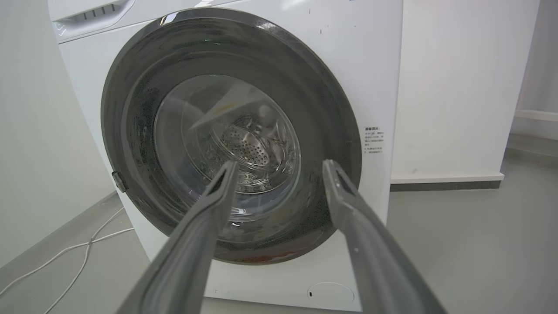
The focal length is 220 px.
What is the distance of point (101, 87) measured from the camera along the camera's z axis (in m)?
0.399

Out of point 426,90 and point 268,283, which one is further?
point 426,90

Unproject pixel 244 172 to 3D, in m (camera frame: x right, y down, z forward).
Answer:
(-0.073, 0.039, 0.478)

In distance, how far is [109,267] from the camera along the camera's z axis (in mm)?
830

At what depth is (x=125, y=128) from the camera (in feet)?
1.345

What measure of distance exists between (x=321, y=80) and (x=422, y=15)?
2.334ft

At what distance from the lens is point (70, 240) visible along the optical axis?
3.283 ft

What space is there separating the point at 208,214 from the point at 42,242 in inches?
53.54

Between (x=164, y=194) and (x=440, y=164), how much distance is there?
1.064m

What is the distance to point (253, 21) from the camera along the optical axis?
28.0cm

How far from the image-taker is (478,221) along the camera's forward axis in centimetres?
77.7

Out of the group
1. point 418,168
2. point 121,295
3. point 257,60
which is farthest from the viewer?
point 418,168

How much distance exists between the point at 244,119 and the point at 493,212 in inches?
40.58

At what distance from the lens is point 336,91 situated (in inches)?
11.50

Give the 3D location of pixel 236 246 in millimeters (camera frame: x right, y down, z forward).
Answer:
(-90, 203, 469)

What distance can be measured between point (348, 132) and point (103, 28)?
17.74 inches

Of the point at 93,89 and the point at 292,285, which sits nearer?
the point at 93,89

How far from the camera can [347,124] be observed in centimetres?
30.8

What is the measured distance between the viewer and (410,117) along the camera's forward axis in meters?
0.859

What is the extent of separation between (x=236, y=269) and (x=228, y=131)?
0.361 metres

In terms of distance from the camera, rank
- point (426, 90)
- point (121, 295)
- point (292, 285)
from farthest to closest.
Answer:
1. point (426, 90)
2. point (121, 295)
3. point (292, 285)

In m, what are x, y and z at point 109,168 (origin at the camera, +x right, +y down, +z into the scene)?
(-0.380, 0.033, 0.476)

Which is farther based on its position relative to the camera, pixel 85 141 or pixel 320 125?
pixel 85 141
